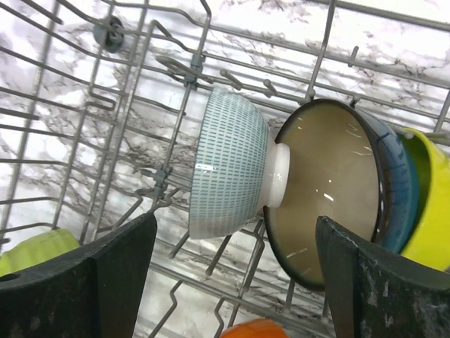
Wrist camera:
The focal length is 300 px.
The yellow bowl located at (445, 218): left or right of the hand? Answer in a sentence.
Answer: To center on the yellow bowl located at (445, 218), the arm must translate right.
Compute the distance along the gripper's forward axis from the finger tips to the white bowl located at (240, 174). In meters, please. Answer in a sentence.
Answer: In the gripper's forward direction, the gap from the tips to the white bowl located at (240, 174) measures 0.040 m.
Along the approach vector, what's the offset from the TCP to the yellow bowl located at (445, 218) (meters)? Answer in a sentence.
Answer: Measured along the approach axis, the fingertips are short of the yellow bowl located at (445, 218) by 0.008 m.
